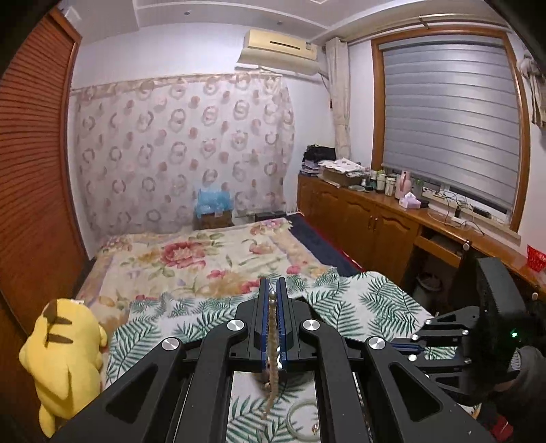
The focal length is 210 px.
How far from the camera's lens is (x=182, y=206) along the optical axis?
1.969m

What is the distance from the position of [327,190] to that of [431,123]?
120.4 centimetres

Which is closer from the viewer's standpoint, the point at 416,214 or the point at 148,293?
the point at 148,293

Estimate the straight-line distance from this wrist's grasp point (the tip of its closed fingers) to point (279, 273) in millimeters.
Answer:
900

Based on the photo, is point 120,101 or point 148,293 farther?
point 120,101

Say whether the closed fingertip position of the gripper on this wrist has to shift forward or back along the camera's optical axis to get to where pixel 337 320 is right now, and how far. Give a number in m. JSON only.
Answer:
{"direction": "forward", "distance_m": 0.260}

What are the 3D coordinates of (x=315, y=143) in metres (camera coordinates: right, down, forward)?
(0.504, -1.042, 2.277)

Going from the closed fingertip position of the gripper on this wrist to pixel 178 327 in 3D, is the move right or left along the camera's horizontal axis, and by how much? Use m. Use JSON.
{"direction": "left", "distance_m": 0.186}

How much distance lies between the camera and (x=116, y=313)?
618 millimetres

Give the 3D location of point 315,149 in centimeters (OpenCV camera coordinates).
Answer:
(46.4, -89.3, 211.5)

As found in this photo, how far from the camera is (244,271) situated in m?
1.023

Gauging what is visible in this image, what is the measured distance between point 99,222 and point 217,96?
1.743m

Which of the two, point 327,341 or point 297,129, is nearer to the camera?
point 327,341

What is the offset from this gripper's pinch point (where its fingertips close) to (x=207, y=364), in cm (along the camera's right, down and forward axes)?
(-2.1, 0.8, -7.4)

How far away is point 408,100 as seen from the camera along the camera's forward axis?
131.0 cm

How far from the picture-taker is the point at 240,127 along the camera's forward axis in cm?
190.7

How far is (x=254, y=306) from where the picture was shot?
94 mm

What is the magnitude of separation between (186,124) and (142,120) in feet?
1.441

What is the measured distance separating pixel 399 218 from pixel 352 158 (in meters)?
1.080

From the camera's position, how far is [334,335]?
7.1 cm

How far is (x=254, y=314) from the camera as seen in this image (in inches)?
3.45

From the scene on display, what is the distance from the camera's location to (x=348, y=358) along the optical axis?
6.4cm

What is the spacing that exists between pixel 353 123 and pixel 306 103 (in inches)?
22.87

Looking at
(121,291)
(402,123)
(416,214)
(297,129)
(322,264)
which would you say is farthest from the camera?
(297,129)

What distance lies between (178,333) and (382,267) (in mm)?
1512

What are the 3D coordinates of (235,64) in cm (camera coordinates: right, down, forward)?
(-37.4, -169.5, 160.5)

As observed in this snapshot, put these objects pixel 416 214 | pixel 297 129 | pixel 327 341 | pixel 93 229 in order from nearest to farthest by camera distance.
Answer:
pixel 327 341 → pixel 416 214 → pixel 93 229 → pixel 297 129
